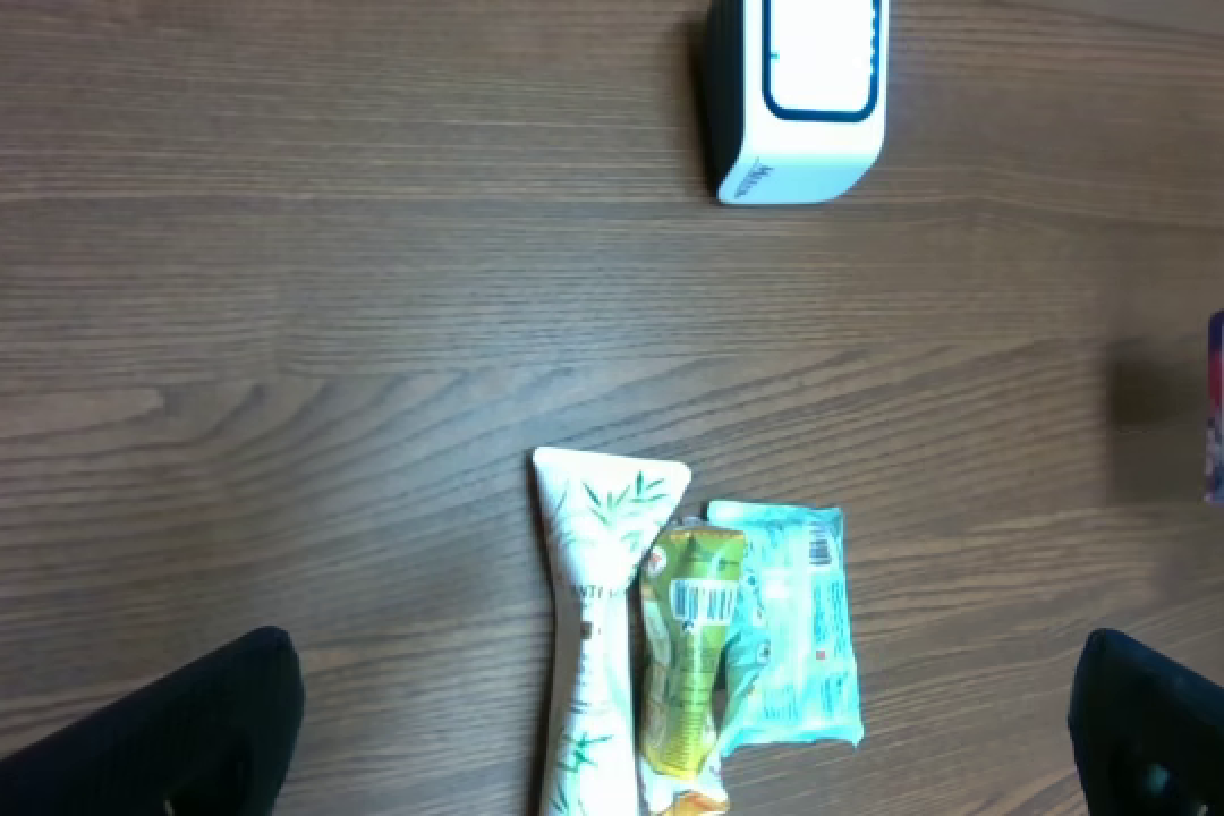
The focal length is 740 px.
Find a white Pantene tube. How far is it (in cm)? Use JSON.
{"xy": [608, 495], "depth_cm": 36.5}
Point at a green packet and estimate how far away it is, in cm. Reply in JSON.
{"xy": [794, 703], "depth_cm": 36.9}
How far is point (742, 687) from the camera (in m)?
0.348
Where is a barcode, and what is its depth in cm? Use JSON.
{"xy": [703, 599], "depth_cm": 34.3}
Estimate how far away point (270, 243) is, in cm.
35.0
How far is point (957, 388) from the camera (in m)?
0.484
